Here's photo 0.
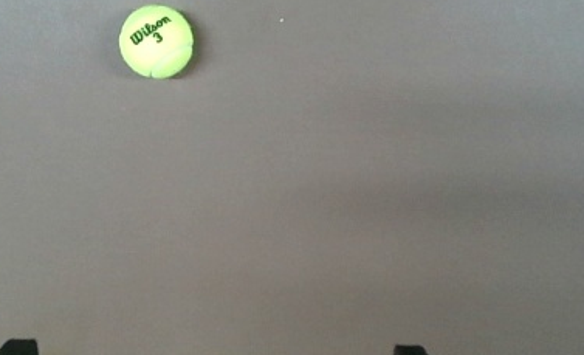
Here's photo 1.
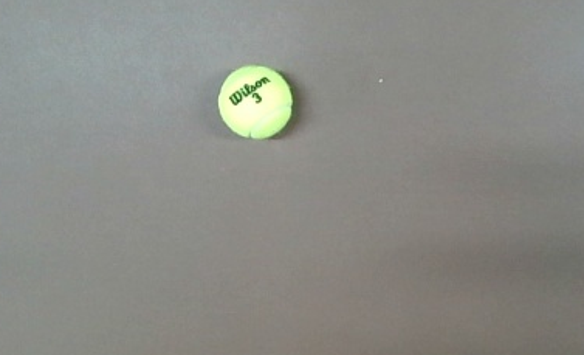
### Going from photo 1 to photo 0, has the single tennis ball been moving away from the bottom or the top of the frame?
the bottom

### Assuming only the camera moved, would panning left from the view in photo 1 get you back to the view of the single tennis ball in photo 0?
no

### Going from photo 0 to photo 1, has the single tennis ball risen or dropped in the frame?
dropped

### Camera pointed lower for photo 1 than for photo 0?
no

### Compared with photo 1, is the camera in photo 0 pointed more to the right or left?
right

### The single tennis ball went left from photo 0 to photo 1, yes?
no

